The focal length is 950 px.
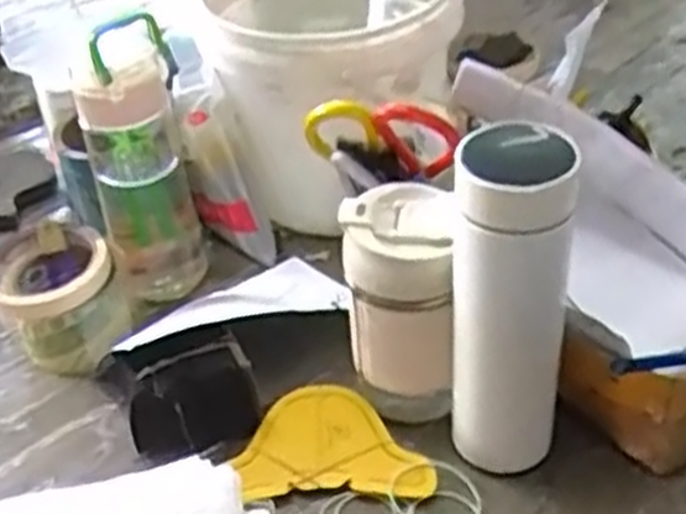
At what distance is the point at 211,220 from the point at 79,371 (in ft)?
0.59

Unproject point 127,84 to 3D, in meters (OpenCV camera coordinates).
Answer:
(-0.147, -0.118, 0.646)

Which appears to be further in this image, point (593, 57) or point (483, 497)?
point (593, 57)

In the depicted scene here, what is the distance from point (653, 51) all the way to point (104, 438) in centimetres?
67.6

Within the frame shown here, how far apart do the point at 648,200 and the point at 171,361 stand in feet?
1.09

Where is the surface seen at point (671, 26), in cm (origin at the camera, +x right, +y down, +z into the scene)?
(35.1, -24.7, 103.1)

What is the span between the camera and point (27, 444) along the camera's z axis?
26.09 inches

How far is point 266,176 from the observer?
2.550 feet

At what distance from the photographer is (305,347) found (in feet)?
2.27

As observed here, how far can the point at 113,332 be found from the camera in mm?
710

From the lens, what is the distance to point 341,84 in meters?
0.70

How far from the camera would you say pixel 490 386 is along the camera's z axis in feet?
1.89

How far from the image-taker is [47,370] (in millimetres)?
719

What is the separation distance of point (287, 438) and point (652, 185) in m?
0.29

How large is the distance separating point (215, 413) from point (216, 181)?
0.803ft

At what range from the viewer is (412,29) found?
0.71 meters

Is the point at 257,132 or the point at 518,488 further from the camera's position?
the point at 257,132

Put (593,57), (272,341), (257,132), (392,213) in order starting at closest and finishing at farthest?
1. (392,213)
2. (272,341)
3. (257,132)
4. (593,57)

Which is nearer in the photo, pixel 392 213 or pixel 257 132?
pixel 392 213

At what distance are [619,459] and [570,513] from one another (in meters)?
0.06

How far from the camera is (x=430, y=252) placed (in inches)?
22.08

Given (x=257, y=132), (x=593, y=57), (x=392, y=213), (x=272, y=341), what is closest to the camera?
(x=392, y=213)

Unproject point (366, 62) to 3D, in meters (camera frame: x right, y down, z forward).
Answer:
(0.017, -0.143, 0.699)
